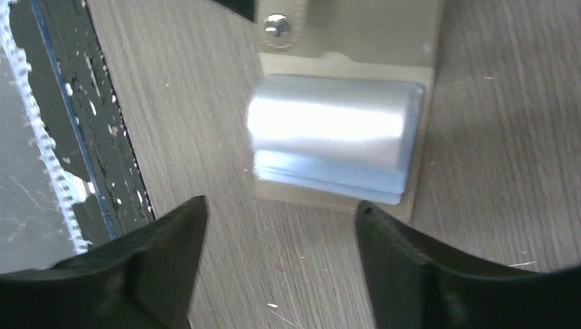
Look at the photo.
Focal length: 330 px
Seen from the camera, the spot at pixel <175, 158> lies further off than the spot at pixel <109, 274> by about 197 mm.
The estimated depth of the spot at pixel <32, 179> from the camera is 345 mm.
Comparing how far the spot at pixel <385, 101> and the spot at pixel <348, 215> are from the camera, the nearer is the spot at pixel <385, 101>.
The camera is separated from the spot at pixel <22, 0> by 294 mm.
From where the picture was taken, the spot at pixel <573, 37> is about 155 mm away.
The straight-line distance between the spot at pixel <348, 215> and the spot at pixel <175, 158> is 147 mm.
